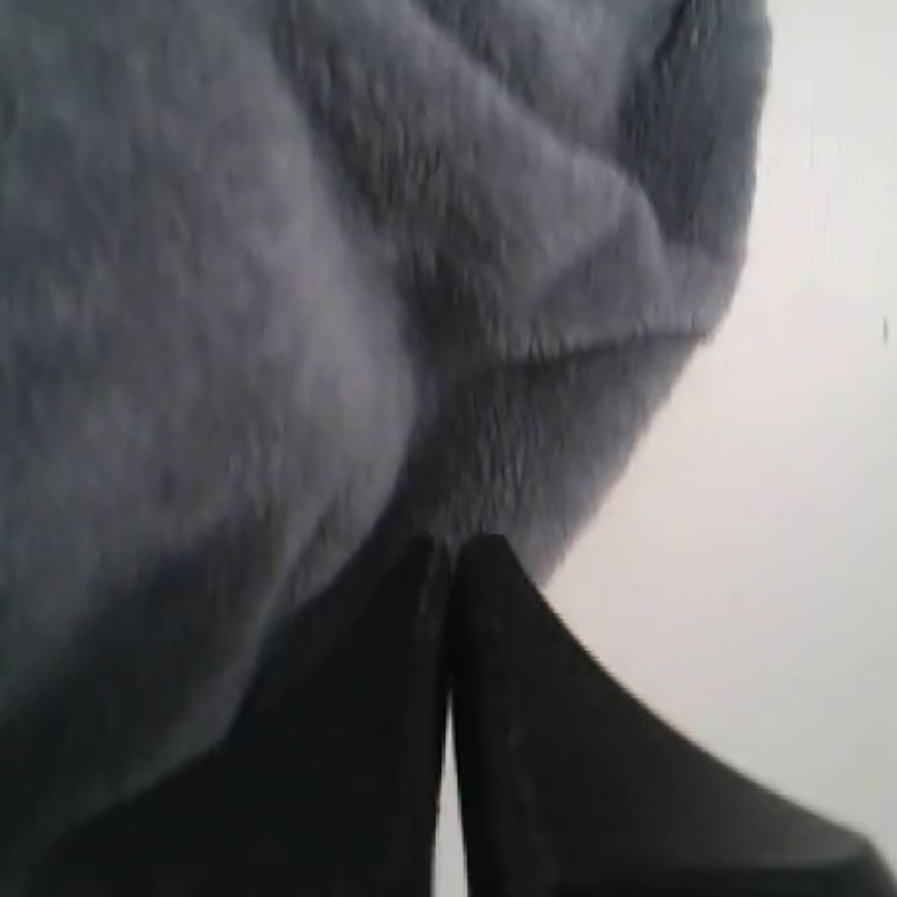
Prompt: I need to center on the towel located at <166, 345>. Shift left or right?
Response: left

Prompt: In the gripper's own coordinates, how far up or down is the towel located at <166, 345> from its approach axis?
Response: up by 0.032 meters

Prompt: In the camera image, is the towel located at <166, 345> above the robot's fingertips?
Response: yes

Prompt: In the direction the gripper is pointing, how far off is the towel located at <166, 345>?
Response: 0.028 meters

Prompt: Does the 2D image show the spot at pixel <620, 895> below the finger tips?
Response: yes

